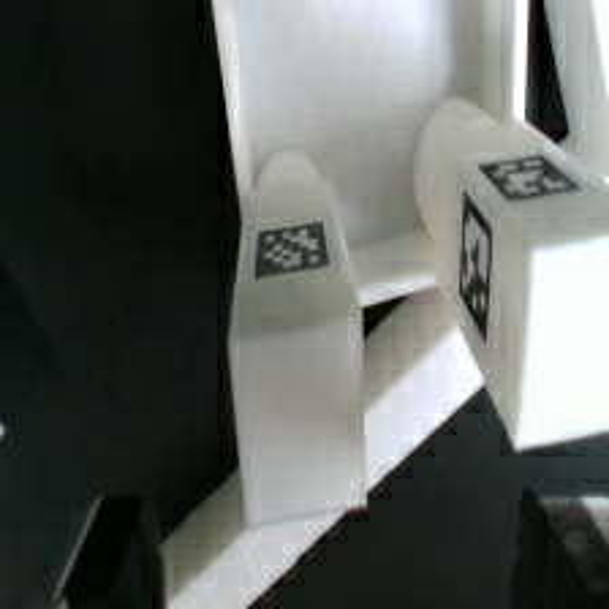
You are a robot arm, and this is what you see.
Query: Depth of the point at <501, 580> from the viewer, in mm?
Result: That's 242 mm.
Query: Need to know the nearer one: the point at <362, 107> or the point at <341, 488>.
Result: It's the point at <341, 488>.
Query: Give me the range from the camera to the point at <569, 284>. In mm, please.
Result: Maybe 98 mm.
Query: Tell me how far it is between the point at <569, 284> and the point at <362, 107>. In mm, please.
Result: Approximately 94 mm.
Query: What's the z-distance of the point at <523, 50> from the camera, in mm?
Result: Maybe 147 mm.
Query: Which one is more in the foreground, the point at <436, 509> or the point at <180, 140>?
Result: The point at <180, 140>, by the look of it.
